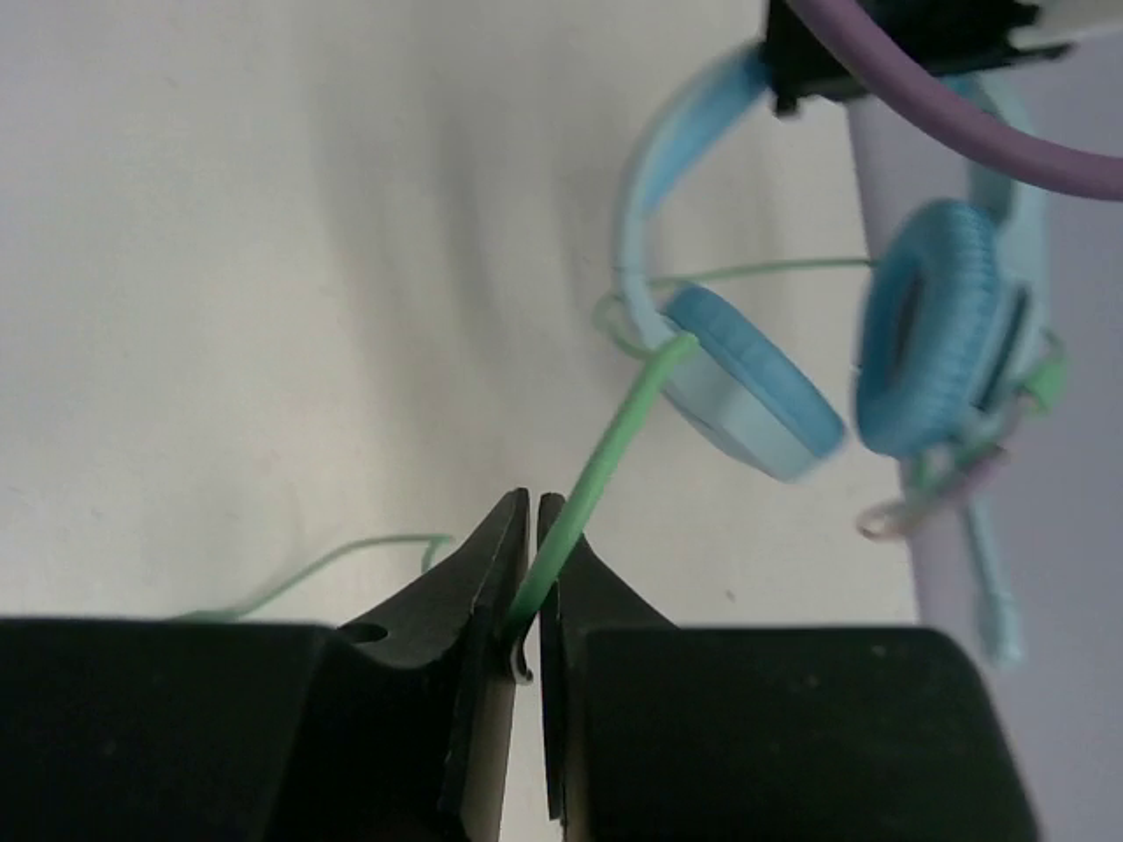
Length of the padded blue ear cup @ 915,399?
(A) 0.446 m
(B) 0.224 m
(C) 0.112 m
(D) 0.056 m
C
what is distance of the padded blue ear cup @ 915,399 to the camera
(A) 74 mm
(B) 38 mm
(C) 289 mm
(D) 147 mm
C
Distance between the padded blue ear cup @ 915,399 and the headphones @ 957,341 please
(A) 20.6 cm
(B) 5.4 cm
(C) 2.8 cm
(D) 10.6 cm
C
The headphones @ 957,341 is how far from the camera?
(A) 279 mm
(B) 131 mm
A
